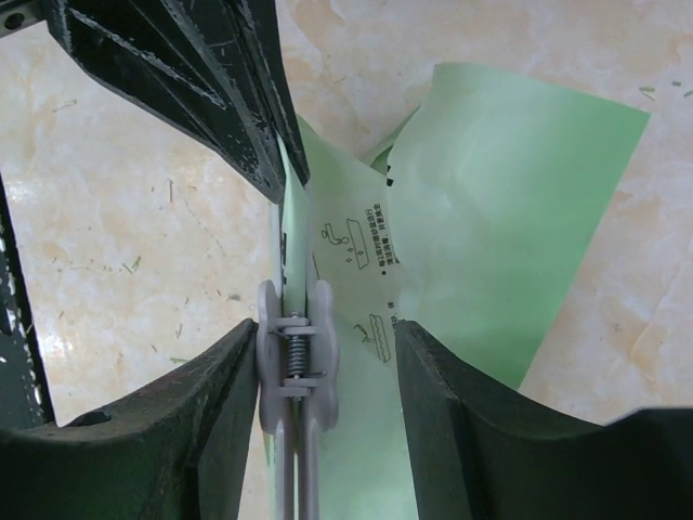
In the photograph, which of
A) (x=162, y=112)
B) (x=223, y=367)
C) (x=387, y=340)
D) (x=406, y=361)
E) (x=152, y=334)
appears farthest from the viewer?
(x=152, y=334)

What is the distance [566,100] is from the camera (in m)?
0.165

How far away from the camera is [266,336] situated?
5.50 inches

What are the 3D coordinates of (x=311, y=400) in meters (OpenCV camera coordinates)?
(-0.010, 0.041, 0.136)

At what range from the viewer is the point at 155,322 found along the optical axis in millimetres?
355

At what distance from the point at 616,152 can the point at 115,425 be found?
16.7 centimetres

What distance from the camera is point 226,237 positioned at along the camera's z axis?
33.8 cm

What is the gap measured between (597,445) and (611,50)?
0.327 m

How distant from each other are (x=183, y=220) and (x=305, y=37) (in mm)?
152

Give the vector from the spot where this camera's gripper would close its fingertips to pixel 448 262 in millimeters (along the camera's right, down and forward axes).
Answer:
(45, -20, 34)

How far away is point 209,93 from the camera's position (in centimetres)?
14.0

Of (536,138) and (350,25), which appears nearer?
(536,138)

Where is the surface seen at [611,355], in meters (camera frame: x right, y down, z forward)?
(0.191, 0.069, 0.335)

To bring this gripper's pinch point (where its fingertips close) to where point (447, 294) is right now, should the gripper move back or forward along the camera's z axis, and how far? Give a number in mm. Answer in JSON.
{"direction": "forward", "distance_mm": 33}

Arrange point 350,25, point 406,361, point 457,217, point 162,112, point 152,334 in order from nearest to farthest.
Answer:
1. point 406,361
2. point 162,112
3. point 457,217
4. point 350,25
5. point 152,334

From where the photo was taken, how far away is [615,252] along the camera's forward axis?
0.320 meters

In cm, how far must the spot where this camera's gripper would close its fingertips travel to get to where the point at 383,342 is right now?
6.5

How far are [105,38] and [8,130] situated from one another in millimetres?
260

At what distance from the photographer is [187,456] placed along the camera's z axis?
0.257ft

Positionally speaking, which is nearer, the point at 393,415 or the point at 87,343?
the point at 393,415

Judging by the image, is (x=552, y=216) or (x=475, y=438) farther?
(x=552, y=216)

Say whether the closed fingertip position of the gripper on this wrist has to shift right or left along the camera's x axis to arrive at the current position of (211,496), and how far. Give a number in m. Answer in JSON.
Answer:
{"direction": "left", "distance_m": 0.022}

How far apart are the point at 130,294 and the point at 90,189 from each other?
0.082 m

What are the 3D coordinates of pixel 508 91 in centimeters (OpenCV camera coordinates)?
(6.0, -6.3, 17.5)

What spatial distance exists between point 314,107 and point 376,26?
6.5 cm

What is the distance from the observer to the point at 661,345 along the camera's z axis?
331 millimetres

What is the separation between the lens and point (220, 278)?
34.5 centimetres
